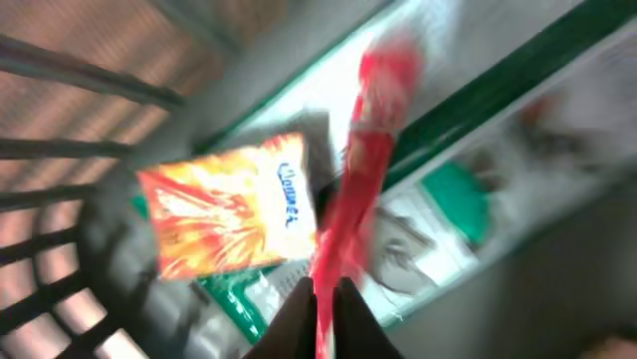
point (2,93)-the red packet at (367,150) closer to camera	point (2,93)
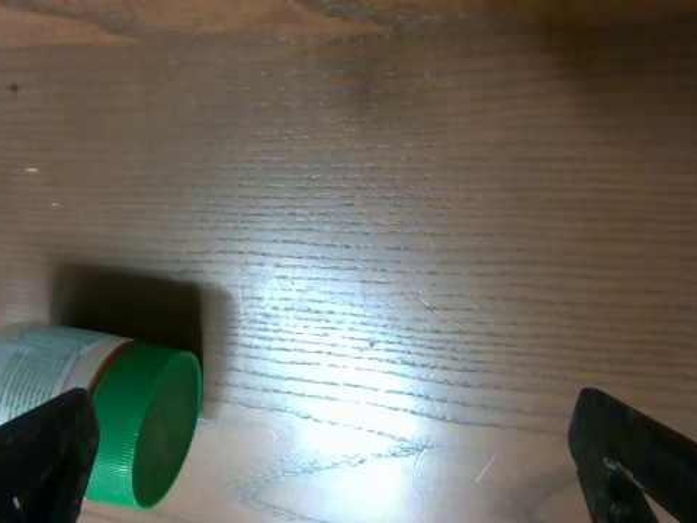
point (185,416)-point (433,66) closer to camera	point (433,66)
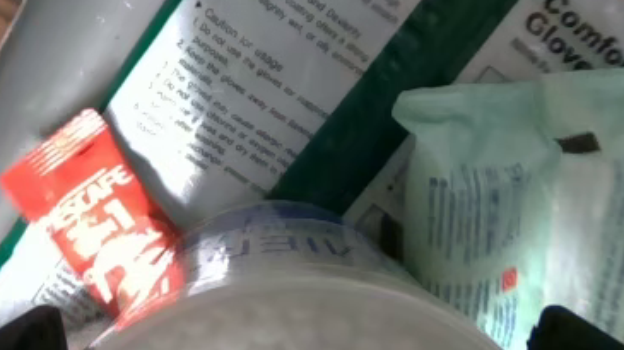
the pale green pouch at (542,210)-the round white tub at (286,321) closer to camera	the round white tub
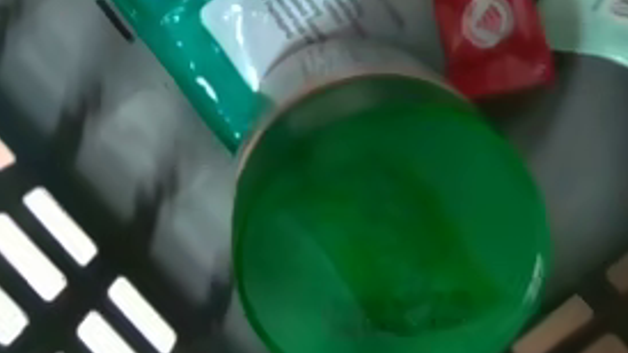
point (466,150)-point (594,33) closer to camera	point (466,150)
